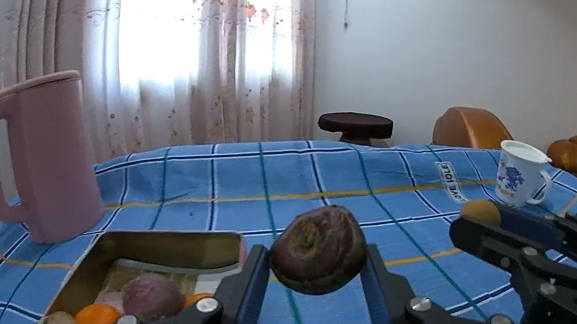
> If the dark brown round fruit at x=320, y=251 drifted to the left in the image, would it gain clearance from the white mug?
yes
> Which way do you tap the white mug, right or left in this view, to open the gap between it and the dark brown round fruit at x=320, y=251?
right
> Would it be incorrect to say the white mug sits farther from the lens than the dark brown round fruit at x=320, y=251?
no
